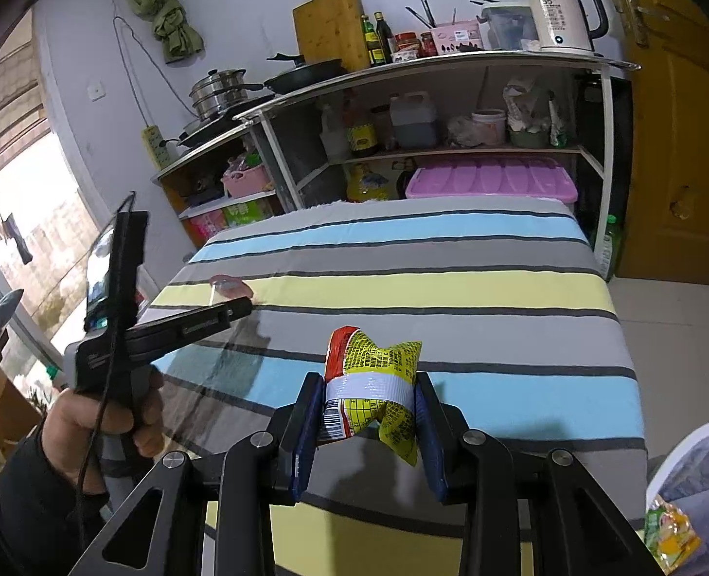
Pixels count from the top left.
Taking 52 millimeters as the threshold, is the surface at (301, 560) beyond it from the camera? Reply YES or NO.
YES

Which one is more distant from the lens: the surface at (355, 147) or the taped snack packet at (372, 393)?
the surface at (355, 147)

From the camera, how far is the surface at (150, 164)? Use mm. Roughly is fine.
approx. 1070 millimeters

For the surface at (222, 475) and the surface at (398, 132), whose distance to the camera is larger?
the surface at (398, 132)

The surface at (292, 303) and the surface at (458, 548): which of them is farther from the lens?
the surface at (292, 303)

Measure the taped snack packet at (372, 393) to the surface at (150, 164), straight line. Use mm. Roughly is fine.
approx. 1504 millimeters

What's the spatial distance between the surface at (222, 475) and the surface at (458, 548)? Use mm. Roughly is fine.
approx. 122 millimeters

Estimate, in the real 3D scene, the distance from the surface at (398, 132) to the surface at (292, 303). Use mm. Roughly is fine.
approx. 940 millimeters

